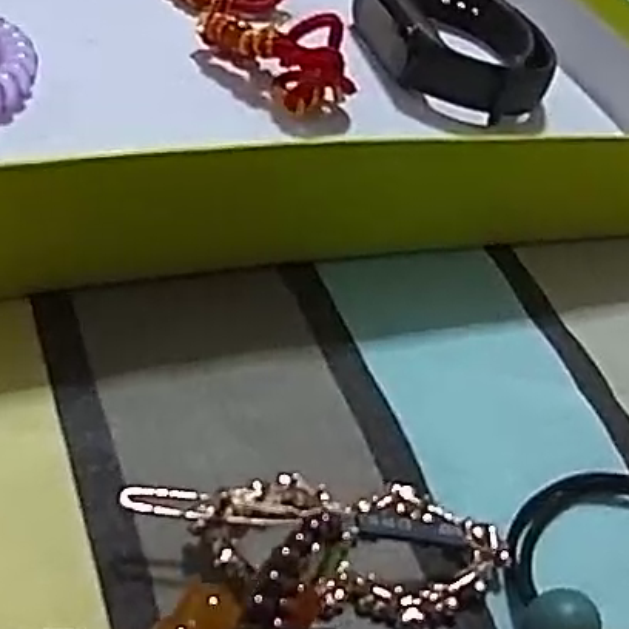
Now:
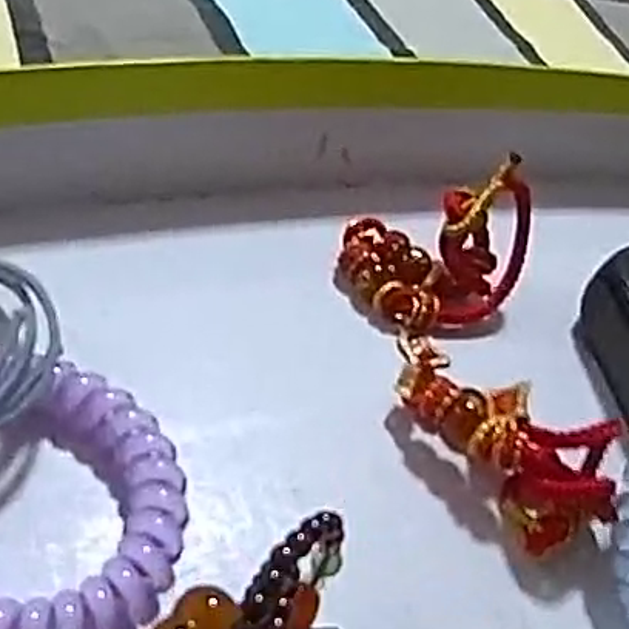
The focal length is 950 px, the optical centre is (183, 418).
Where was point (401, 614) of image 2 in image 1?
[184, 133]
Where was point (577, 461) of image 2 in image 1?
[313, 43]
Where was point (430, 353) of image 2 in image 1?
[225, 21]
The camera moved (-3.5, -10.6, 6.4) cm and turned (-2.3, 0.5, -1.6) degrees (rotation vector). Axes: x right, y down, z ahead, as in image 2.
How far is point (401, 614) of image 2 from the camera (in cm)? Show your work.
Same point in image 1: (184, 133)
Lens distortion: too large to triangulate
Depth ≈ 14.6 cm
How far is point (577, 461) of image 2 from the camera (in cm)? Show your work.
Same point in image 1: (313, 43)
Lens distortion: too large to triangulate
Depth ≈ 15.8 cm
